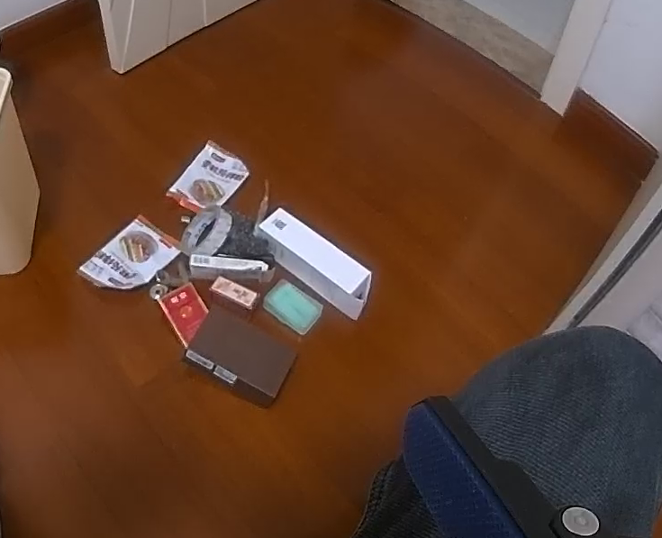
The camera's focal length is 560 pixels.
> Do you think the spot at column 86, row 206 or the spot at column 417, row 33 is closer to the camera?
spot at column 86, row 206
